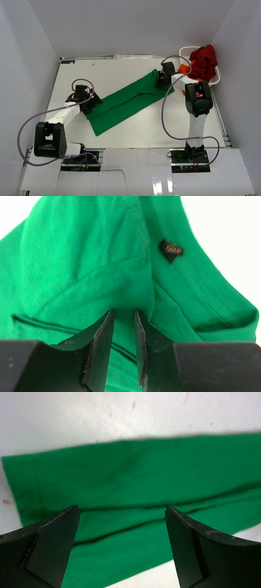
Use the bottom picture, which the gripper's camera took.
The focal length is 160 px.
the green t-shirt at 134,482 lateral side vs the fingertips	Right
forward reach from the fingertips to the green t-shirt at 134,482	5.1 cm
